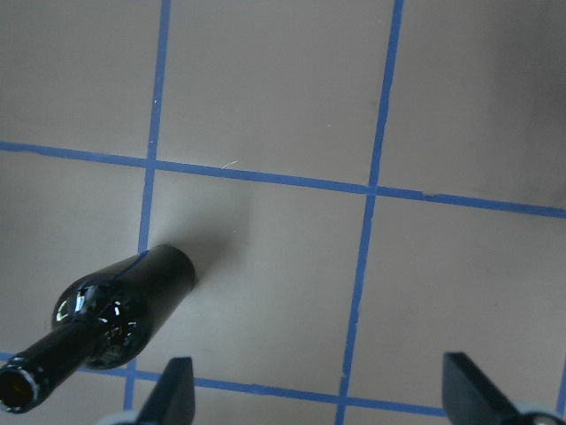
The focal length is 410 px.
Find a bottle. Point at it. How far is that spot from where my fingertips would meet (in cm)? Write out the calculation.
Where the fingertips would meet: at (316, 363), depth ~ 16.0 cm
Bottle: at (110, 312), depth ~ 28.7 cm
Forward = object depth - fingertip depth = 28.7 - 16.0 = 12.7 cm
Right of the fingertips ~ -13.6 cm
Down from the fingertips ~ 1.2 cm
Total distance = sqrt(forward**2 + right**2 + down**2) = sqrt(12.7**2 + (-13.6)**2 + 1.2**2) = 18.6 cm
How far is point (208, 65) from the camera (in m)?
0.43
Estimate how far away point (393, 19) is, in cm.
42.6
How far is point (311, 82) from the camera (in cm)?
43.3
